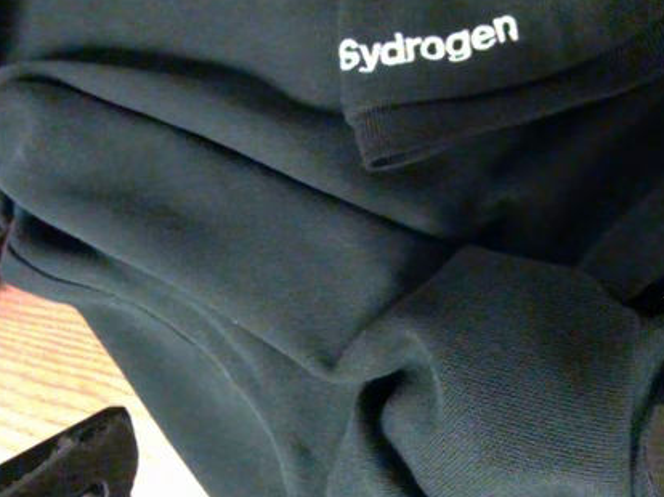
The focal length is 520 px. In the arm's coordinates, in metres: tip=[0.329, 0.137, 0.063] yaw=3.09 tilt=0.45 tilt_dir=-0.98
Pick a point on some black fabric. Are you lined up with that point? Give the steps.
Black fabric: at (400, 270)
Spot straight below the gripper: (425, 389)
Error right in the image ≈ -0.014 m
Error up in the image ≈ 0.026 m
Image right, in the arm's axes = (cos(yaw), sin(yaw)) = (cos(3.09), sin(3.09)) = (-0.999, 0.052)
Image up, in the arm's axes = (-sin(yaw), cos(yaw)) = (-0.052, -0.999)
Move = error right * image right + error up * image up = -0.014 * (-0.999, 0.052) + 0.026 * (-0.052, -0.999) = (0.013, -0.027) m
New position = tip + move = (0.329, 0.137) + (0.013, -0.027) = (0.342, 0.110) m
Length of the move = sqrt(0.013^2 + (-0.027)^2) = 0.030 m
Lined up (within 0.02 m)? 0.030 >= 0.02, so no
